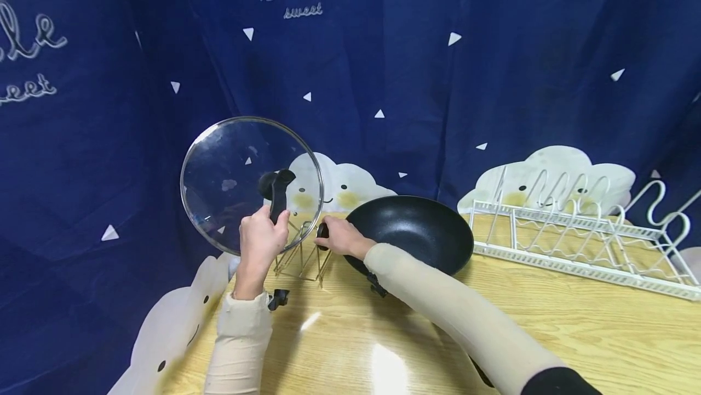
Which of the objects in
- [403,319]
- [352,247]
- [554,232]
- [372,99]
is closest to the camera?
[352,247]

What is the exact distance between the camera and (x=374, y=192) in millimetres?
780

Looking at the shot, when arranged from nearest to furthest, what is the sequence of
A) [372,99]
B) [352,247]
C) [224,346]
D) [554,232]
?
[224,346]
[352,247]
[372,99]
[554,232]

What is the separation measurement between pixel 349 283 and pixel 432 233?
258 mm

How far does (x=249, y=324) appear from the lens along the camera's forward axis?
14.07 inches

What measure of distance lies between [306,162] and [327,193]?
0.401ft

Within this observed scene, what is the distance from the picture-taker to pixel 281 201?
18.58 inches

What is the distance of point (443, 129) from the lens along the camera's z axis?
0.613 m

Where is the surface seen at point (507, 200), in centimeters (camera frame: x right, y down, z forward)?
(43.9, 0.9, 71.8)

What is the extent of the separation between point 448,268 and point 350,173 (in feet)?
1.230

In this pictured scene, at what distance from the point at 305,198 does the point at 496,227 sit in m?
0.551

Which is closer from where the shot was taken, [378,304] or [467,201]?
[378,304]

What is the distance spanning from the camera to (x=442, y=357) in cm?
47.5

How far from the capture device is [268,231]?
401 mm

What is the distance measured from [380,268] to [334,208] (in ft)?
1.423

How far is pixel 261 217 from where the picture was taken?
0.405 m

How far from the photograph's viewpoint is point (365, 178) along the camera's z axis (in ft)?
2.459

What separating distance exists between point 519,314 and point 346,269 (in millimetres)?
371

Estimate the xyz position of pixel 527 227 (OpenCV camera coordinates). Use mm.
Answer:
(471, 90, 687)

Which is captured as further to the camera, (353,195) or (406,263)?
(353,195)

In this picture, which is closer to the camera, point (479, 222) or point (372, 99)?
point (372, 99)

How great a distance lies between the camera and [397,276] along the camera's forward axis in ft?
1.322

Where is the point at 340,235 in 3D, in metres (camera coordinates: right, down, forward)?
(-0.013, 0.082, 0.509)
